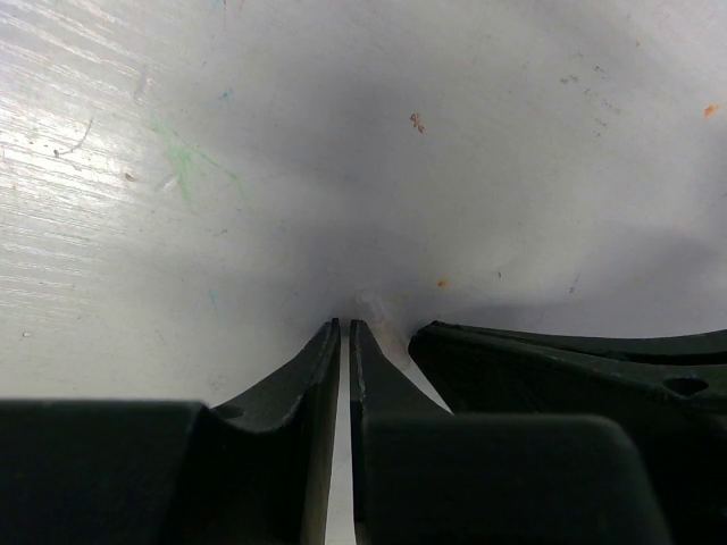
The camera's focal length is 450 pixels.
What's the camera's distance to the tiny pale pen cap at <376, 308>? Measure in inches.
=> 6.0 in.
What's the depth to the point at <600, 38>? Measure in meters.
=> 0.128 m.
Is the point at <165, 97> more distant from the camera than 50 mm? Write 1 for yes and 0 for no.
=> 1
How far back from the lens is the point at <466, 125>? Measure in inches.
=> 5.1 in.
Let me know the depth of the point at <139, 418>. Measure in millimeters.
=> 34 mm.
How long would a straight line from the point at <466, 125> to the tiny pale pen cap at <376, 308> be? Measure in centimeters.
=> 6.5 cm.
